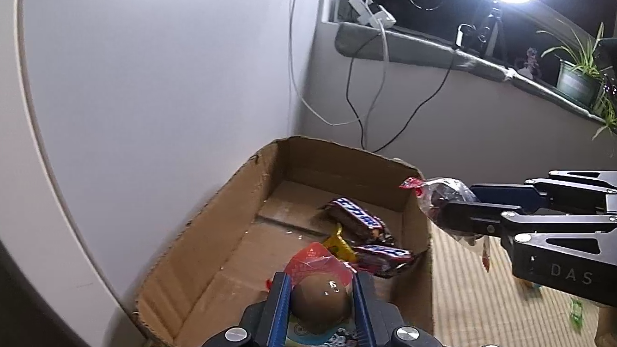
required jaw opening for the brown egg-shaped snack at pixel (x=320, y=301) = 23 millimetres
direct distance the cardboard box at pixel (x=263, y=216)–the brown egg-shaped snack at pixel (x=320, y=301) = 196 millimetres
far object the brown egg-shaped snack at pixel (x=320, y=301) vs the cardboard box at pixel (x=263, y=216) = the cardboard box
